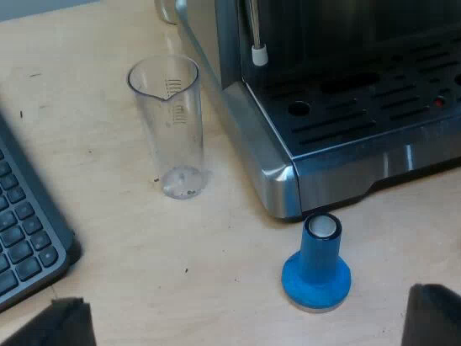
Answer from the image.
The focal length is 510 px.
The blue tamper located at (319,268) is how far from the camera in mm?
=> 346 mm
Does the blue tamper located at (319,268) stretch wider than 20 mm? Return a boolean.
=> True
